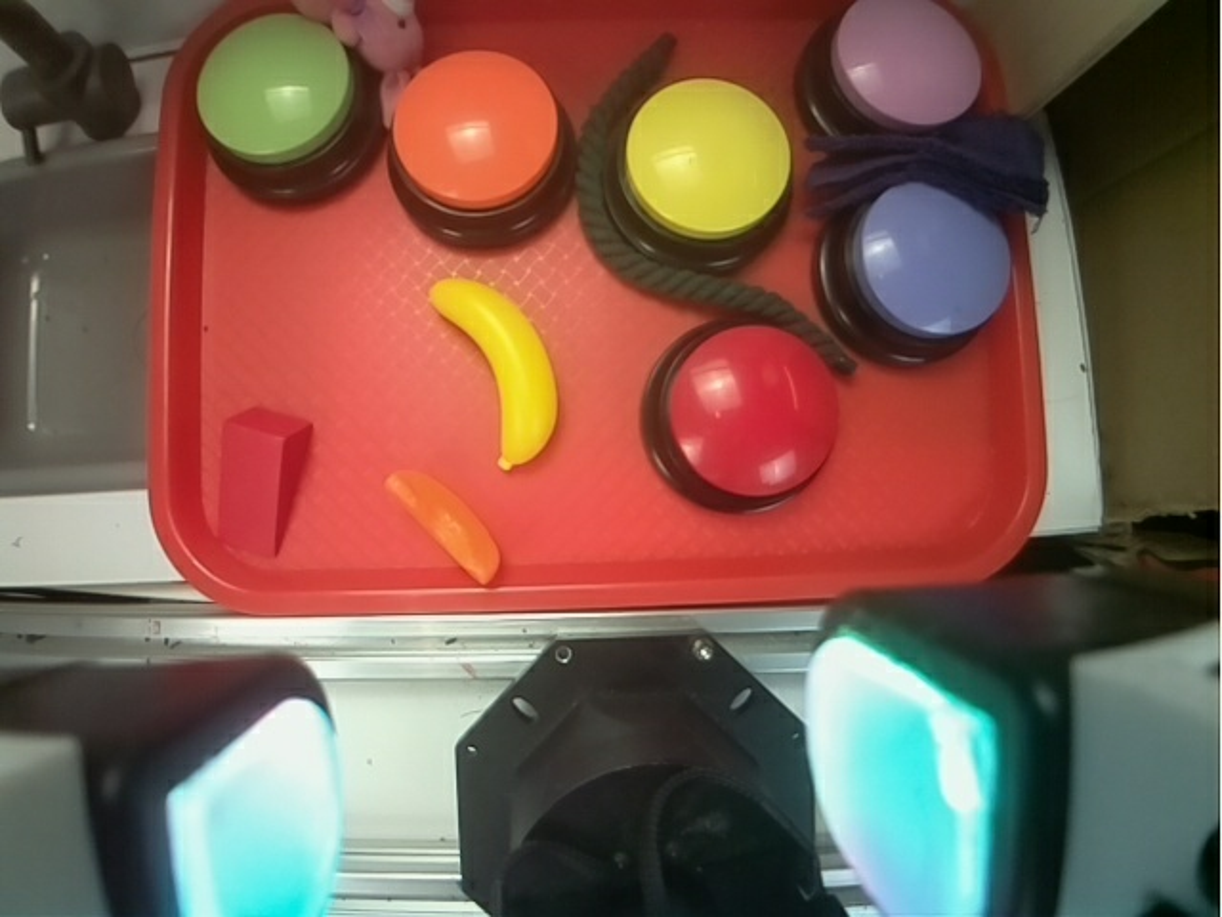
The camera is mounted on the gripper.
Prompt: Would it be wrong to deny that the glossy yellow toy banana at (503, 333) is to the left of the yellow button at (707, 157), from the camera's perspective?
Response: Yes.

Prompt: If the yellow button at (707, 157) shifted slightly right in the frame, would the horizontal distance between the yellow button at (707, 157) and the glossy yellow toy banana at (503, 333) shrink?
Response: No.

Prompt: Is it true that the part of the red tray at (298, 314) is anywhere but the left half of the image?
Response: No.

